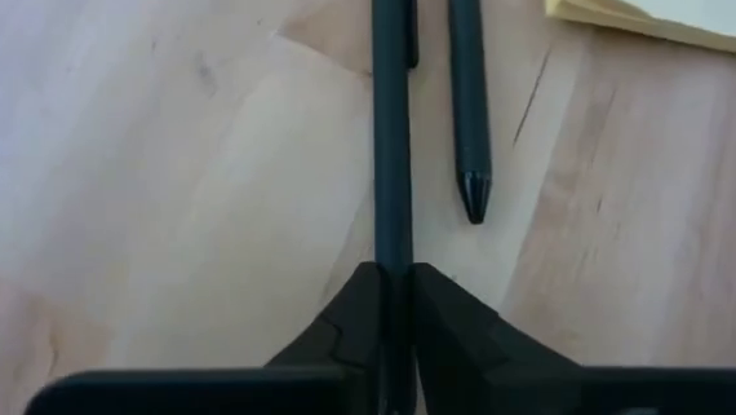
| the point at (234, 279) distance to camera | 86 millimetres. |
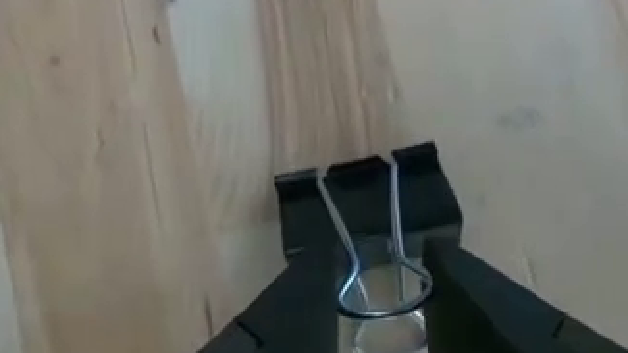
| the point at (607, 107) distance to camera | 128 millimetres. |
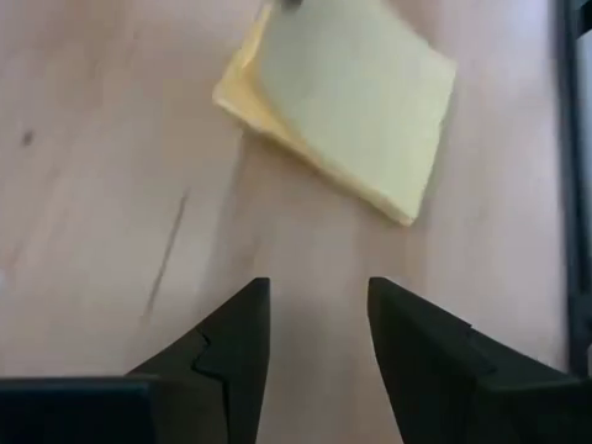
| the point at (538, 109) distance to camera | 207 millimetres. |
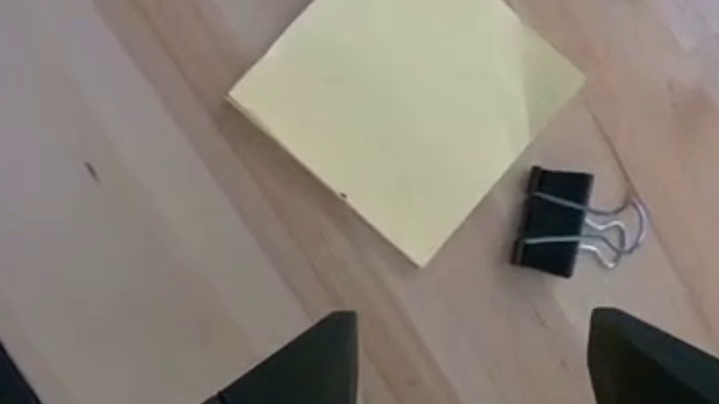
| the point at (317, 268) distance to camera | 199 millimetres. |
